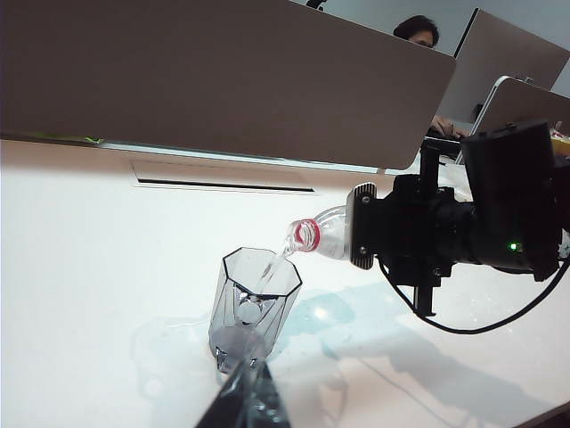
Depth reading at point (385, 64)?
A: 953mm
B: 1883mm
C: 482mm
D: 244mm
A
Checking: how far is point (346, 338) from point (472, 78)?
A: 395mm
B: 1317mm
C: 590mm
D: 881mm
B
Checking: how far is point (45, 53) from point (280, 30)?
A: 247mm
B: 418mm
B
How far is point (472, 78) from where the picture was taken?
A: 2909mm
B: 1486mm
B
At what distance from the camera does point (280, 30) appear?
A: 435mm
B: 1482mm
C: 803mm
C
Judge whether point (177, 317) lies more than 900mm away from the camera.
A: No
B: Yes
A
So how far away from us is point (126, 154) in this picture?
A: 185mm
B: 792mm
C: 89mm
D: 382mm
B
